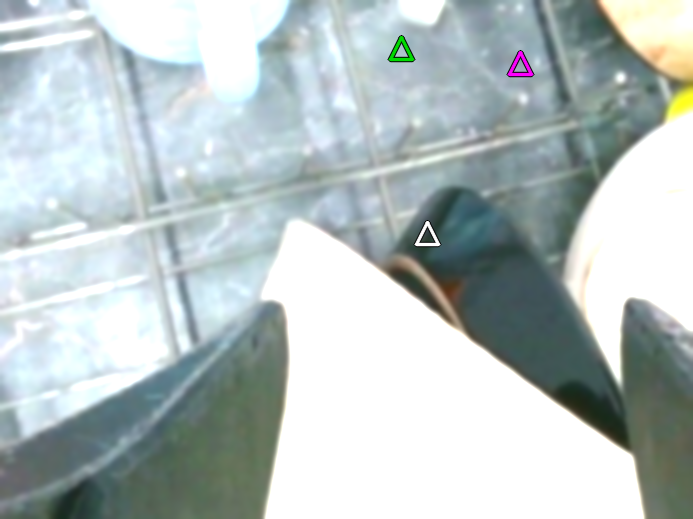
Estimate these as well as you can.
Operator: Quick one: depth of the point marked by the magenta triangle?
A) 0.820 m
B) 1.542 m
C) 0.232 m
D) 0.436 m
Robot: D) 0.436 m
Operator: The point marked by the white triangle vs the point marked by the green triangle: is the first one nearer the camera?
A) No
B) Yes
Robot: B) Yes
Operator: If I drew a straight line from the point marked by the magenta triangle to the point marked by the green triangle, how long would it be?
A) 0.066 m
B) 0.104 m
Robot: A) 0.066 m
